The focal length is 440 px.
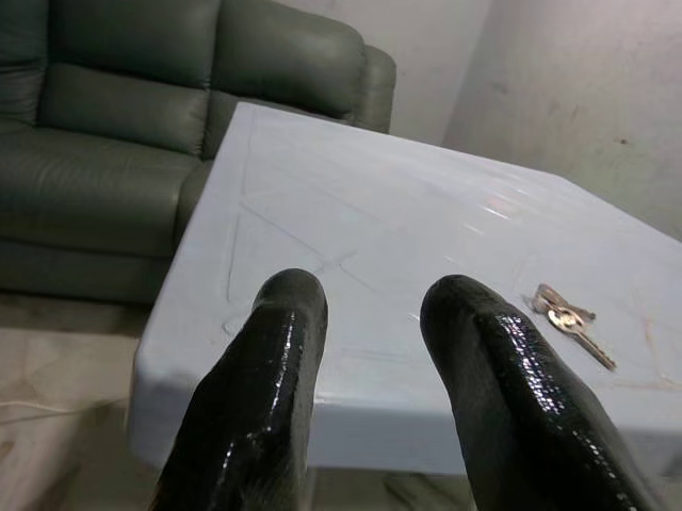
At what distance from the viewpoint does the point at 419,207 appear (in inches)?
19.55

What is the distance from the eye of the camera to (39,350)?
103.8cm

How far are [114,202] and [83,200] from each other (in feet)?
0.21

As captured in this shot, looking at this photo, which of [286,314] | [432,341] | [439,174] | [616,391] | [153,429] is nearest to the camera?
[286,314]

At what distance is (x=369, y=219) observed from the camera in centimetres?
41.4

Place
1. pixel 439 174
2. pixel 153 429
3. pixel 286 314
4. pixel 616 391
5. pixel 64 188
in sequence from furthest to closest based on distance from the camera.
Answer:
1. pixel 64 188
2. pixel 439 174
3. pixel 616 391
4. pixel 153 429
5. pixel 286 314

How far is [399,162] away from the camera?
0.70 metres

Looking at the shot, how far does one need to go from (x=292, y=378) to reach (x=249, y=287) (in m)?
0.19

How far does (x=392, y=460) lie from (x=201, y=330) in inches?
4.16

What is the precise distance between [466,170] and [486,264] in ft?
1.42

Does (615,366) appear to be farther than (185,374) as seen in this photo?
Yes

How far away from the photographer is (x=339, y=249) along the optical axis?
0.33 meters

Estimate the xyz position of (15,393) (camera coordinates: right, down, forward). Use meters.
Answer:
(-0.724, 0.308, 0.924)

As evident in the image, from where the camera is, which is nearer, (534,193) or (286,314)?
(286,314)

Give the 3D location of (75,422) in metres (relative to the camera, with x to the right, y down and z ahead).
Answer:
(-0.580, 0.361, 0.902)

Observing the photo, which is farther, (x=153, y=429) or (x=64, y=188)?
(x=64, y=188)

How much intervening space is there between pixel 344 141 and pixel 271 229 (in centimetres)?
44.4

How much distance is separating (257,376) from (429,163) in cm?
73.4

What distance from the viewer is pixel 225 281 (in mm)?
248

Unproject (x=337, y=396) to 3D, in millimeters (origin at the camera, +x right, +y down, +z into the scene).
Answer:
(-5, 61, 182)

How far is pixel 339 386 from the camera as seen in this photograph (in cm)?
19.4

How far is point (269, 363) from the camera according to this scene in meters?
0.06

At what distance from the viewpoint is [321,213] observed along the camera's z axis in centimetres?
39.6
